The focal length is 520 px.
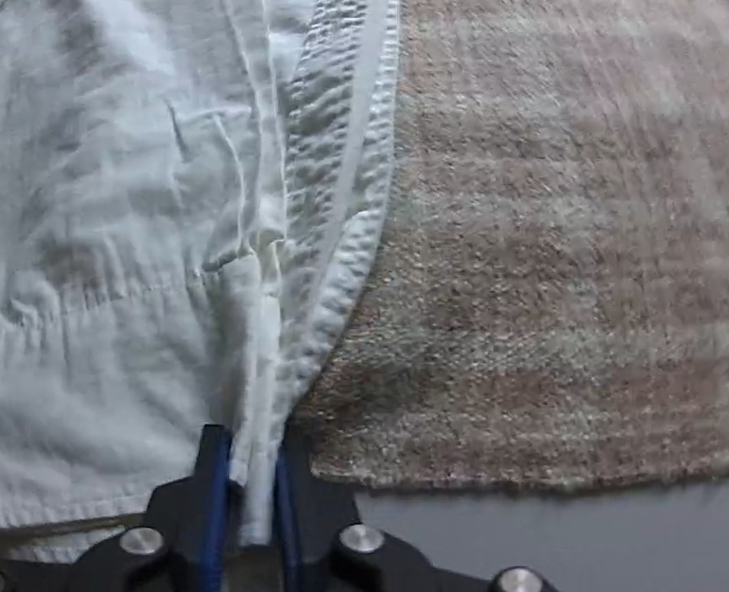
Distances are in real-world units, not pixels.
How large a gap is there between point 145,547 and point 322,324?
0.068 m

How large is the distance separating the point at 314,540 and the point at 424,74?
0.173m

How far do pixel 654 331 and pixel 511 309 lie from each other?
0.149 ft

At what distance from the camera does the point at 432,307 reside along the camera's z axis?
15.2 cm

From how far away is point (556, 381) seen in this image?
0.450 feet

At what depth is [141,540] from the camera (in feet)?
0.237

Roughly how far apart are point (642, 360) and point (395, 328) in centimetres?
7.4

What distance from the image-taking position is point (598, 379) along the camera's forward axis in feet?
0.443

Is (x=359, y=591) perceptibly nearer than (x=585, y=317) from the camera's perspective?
Yes

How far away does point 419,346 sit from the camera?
0.148 meters

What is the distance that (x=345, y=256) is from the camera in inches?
5.36

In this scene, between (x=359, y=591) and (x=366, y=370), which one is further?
(x=366, y=370)

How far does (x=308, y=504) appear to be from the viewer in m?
0.090

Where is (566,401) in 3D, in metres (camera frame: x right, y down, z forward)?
(0.057, 0.028, 0.134)

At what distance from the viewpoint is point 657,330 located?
5.38 inches

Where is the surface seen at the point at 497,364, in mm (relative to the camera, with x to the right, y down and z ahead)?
(38, 19, 143)

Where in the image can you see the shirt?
[124, 162]
